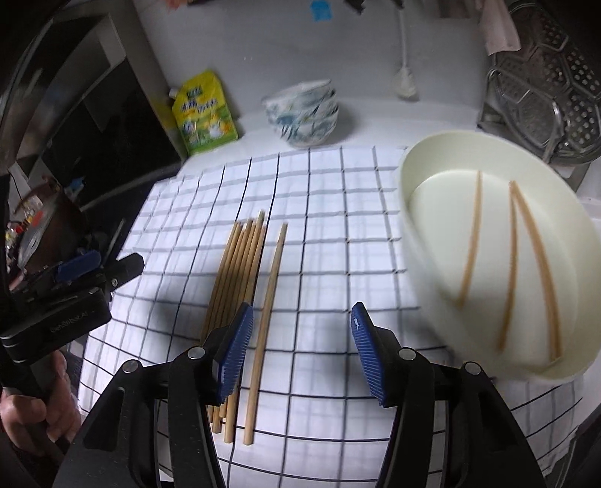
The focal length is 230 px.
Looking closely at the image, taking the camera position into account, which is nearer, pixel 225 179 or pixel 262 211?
pixel 262 211

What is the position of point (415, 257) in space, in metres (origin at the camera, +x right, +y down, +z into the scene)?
(0.075, 0.001, 0.140)

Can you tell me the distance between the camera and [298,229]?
10.53 inches

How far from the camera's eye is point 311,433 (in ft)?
0.491

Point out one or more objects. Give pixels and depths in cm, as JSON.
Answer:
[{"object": "cream basin", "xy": [421, 233], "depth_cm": 20.6}, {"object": "single chopstick", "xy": [266, 311], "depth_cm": 21.7}]

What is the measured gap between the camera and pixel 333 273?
22.9cm

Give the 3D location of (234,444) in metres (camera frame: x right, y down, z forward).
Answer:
(-0.060, 0.169, 0.149)

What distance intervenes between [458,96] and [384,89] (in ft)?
0.570

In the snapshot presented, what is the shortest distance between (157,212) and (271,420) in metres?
0.369

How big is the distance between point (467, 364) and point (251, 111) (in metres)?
0.523

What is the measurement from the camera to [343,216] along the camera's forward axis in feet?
0.869

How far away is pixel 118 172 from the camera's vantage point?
17.26 inches

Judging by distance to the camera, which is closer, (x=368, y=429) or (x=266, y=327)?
(x=368, y=429)

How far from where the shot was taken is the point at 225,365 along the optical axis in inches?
2.87

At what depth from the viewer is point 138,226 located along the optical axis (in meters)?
0.338

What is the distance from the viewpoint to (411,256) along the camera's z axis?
15.2cm

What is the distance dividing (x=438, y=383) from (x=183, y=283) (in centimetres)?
27.5

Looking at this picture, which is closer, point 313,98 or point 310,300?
point 310,300
